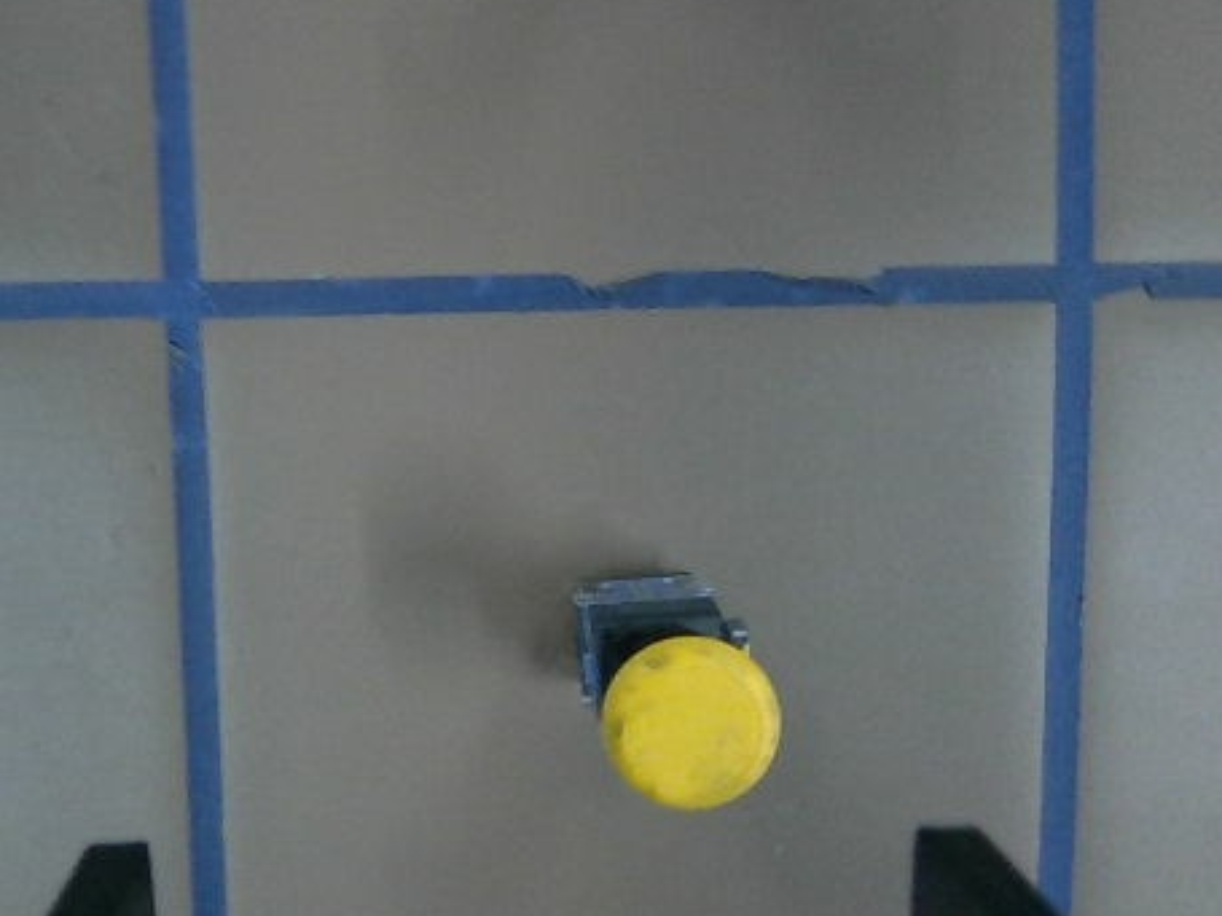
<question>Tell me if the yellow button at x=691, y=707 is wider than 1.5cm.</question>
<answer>yep</answer>
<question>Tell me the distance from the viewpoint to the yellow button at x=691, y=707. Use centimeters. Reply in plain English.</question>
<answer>Its depth is about 25.8cm.</answer>
